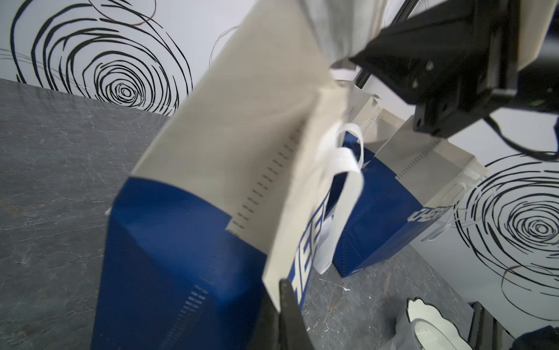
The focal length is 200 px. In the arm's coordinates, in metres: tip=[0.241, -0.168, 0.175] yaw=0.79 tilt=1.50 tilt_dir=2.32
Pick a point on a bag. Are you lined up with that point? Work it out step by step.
Bag: at (420, 173)
Going straight down, the gripper lands: below the picture
Gap right in the picture ≈ 0.221 m
Gap up in the picture ≈ 0.203 m
Picture right, in the arm's axes = (cos(yaw), sin(yaw)) = (cos(0.79), sin(0.79)) = (0.704, 0.710)
Picture up, in the arm's axes = (-sin(yaw), cos(yaw)) = (-0.710, 0.704)
Move = gap right × picture right + gap up × picture up = 0.221 × (0.704, 0.710) + 0.203 × (-0.710, 0.704) = (0.011, 0.300) m
Goal = tip + move = (0.241, -0.168) + (0.011, 0.300) = (0.252, 0.132) m
Distance to move = √(0.011² + 0.300²) = 0.300 m
Lined up (within 0.02 m)? 0.300 ≥ 0.02, so no
